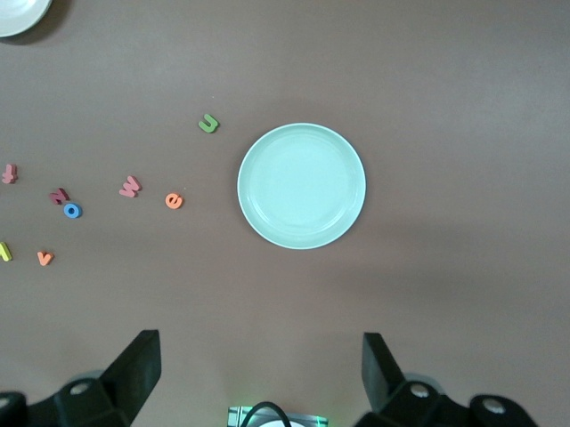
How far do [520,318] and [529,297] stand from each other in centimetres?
4.2

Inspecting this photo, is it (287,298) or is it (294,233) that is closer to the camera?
(294,233)

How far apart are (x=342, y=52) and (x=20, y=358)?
79.7cm

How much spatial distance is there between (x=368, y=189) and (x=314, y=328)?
26.5 cm

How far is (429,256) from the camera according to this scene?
1.893 ft

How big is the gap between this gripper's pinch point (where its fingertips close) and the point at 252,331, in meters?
0.486

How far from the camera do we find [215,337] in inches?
24.76

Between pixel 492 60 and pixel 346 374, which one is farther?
pixel 346 374

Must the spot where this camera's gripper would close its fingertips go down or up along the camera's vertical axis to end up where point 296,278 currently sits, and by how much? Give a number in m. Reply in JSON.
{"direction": "down", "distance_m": 0.051}

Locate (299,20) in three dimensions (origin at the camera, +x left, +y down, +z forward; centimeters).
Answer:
(-1.8, -28.4, 49.7)

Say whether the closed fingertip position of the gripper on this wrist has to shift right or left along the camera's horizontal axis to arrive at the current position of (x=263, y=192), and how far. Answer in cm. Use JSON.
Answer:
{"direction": "left", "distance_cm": 2.8}

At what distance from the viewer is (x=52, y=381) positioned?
0.663 metres

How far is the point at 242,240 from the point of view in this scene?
0.581 meters

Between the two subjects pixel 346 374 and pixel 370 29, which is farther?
pixel 346 374

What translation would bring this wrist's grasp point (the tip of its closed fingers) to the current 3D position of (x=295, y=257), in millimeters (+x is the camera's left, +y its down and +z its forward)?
(-24, 13, 422)

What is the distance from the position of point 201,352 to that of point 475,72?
2.148 feet

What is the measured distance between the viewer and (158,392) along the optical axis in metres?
0.664

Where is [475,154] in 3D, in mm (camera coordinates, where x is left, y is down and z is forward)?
(-294, -95, 535)

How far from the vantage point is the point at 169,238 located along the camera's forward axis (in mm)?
585

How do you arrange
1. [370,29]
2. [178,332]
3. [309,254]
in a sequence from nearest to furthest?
[370,29]
[309,254]
[178,332]

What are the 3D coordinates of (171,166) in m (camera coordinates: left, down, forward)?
(0.187, -0.078, 0.555)

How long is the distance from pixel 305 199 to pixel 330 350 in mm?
285

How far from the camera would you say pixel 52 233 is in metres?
0.590

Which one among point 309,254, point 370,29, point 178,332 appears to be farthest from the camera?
point 178,332

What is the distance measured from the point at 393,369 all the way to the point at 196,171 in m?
0.491

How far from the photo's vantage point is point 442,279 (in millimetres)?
586

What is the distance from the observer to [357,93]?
1.705ft
